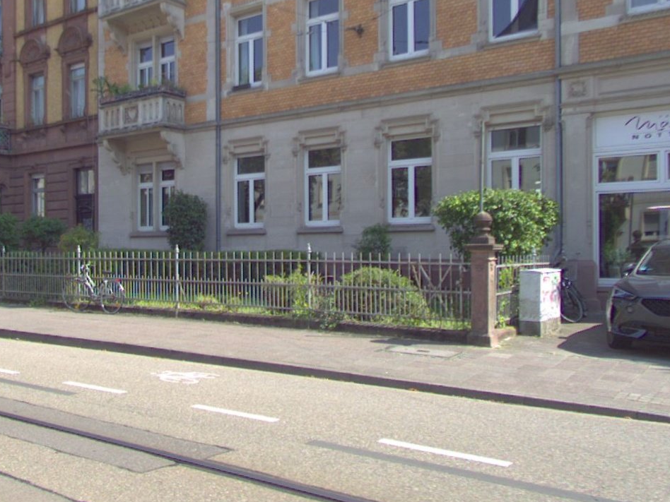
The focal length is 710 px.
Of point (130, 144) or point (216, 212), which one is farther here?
point (130, 144)

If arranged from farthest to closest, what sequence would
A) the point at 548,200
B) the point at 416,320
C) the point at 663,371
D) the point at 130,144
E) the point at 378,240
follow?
the point at 130,144
the point at 378,240
the point at 548,200
the point at 416,320
the point at 663,371

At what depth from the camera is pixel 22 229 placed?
18691 mm

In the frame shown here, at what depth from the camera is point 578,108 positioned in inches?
620

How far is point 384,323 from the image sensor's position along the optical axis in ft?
37.3

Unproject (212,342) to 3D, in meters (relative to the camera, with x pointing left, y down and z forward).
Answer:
(1.81, 1.32, 10.30)

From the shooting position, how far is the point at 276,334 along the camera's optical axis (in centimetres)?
1098

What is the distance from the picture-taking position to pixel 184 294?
53.9 feet

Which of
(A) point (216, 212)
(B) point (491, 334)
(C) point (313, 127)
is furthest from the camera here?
(A) point (216, 212)

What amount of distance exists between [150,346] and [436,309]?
4.48 m

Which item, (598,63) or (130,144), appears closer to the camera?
(598,63)

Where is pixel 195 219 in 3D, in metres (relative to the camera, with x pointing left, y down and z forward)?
(4.03, -0.89, 20.07)

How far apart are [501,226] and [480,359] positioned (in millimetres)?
4355

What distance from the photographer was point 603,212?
1581 cm

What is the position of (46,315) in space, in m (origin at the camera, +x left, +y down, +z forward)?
(5.76, 1.29, 13.45)

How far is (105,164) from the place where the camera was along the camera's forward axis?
75.7ft

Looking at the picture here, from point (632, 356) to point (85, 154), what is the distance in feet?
63.4

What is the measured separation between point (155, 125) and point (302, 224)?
5.51m

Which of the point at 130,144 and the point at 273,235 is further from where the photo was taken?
the point at 130,144

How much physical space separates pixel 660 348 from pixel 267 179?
570 inches

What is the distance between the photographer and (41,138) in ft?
82.5

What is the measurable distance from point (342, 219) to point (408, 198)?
182 cm

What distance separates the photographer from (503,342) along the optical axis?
10.6m
